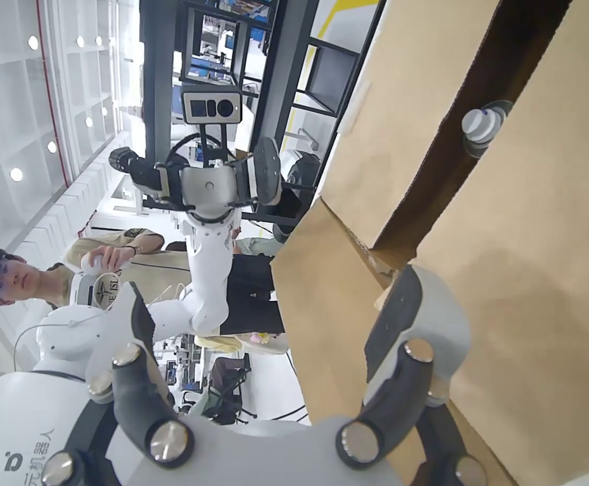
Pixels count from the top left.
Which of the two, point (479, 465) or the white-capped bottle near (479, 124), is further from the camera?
white-capped bottle near (479, 124)

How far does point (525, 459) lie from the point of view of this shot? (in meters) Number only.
0.107

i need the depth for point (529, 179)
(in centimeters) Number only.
12.0

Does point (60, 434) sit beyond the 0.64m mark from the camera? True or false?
false

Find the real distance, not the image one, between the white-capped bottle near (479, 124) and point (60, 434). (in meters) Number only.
0.517

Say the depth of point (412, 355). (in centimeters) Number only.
7.3

